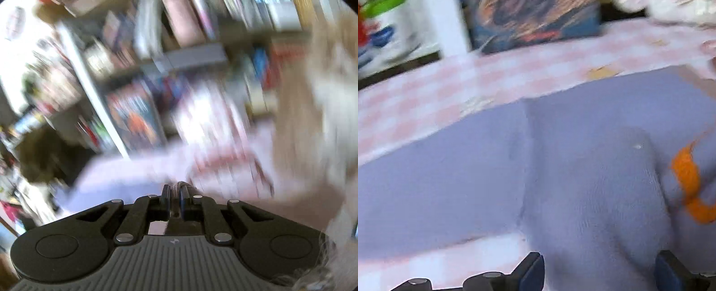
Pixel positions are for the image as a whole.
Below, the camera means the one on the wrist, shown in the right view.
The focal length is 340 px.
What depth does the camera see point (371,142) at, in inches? Estimated at 13.5 in.
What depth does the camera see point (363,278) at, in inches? Estimated at 8.3 in.
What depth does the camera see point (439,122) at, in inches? Estimated at 13.4 in.
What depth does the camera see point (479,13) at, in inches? Estimated at 16.6 in.
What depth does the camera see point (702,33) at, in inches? Estimated at 16.5 in.
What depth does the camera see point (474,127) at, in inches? Estimated at 11.9 in.
